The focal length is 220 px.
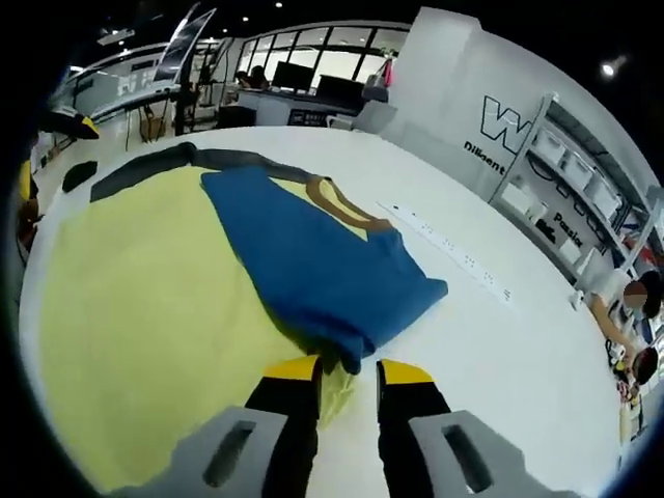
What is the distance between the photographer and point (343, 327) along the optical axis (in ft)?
0.437

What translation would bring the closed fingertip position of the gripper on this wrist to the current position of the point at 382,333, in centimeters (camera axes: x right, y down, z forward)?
(1.4, -0.5, 1.4)

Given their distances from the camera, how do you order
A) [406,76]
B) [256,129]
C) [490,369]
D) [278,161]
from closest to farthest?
[490,369] < [278,161] < [256,129] < [406,76]

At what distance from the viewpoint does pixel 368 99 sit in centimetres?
191.0

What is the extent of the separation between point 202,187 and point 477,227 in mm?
529

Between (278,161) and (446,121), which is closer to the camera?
(278,161)

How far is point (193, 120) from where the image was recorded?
2578 millimetres

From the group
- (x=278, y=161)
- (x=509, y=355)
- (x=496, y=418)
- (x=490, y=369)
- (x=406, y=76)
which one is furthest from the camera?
(x=406, y=76)

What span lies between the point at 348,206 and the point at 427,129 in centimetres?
236.3

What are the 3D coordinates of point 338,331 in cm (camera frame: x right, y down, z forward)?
(-0.4, 4.5, 13.1)

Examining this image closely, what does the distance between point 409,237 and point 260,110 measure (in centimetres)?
233.0

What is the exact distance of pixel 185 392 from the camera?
84mm

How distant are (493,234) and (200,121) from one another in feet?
14.793

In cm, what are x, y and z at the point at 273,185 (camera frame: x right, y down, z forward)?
(-9.5, -9.9, 26.8)

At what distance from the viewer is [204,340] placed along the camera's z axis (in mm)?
112

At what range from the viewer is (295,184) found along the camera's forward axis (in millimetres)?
292

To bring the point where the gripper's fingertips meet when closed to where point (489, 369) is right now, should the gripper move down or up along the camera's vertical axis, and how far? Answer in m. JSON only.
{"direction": "down", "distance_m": 0.055}

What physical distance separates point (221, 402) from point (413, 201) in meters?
0.409

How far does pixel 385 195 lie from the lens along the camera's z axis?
36.8 centimetres

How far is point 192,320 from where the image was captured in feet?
0.386

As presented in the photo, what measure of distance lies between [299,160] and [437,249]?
0.290m

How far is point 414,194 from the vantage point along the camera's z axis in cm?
42.6

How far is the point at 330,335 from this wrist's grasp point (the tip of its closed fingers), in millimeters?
22

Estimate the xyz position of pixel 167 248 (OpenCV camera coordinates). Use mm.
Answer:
(-158, -10, 147)

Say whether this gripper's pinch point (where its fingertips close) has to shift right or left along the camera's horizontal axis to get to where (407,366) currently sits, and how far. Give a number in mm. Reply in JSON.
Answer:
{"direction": "right", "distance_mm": 18}

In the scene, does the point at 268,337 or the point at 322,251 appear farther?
the point at 322,251

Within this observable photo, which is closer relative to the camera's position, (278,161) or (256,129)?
(278,161)
